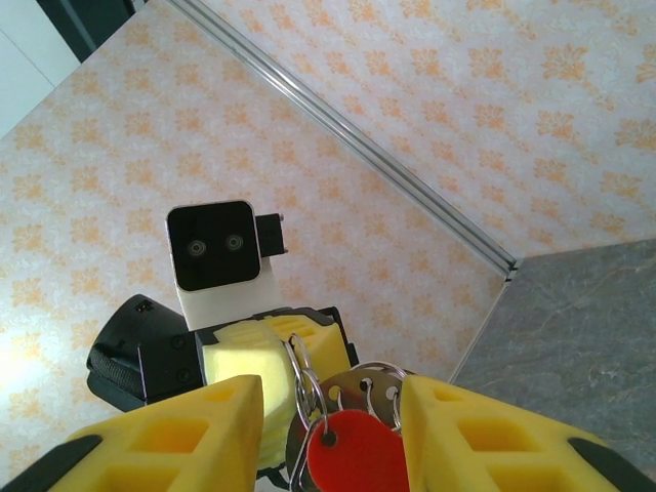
camera-to-pale metal disc at [373, 390] distance: 4 in
the keys at [342, 461] distance from lens: 4 in
distance camera to the spot at [298, 271]: 32 in
camera-nearest of the spot at [346, 363] and the spot at [289, 373]: the spot at [289, 373]
